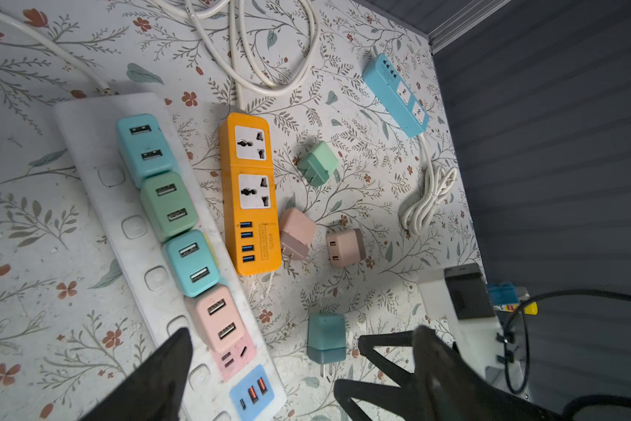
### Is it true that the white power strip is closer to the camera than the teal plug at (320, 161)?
yes

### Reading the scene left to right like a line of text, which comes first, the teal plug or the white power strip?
the white power strip

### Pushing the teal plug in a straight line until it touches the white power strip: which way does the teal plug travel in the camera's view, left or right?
left

